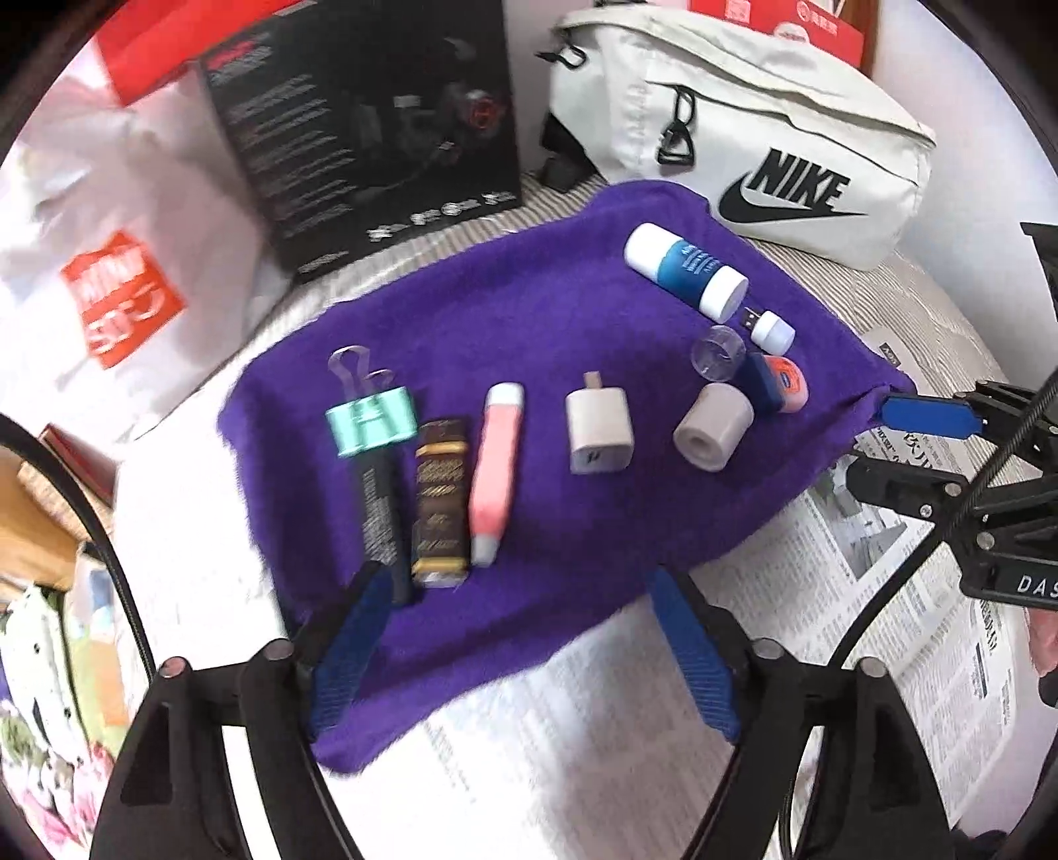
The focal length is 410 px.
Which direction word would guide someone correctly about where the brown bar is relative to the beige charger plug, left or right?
Left.

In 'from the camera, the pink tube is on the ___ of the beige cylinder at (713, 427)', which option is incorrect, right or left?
Right.

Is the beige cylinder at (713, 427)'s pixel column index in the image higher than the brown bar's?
Yes.

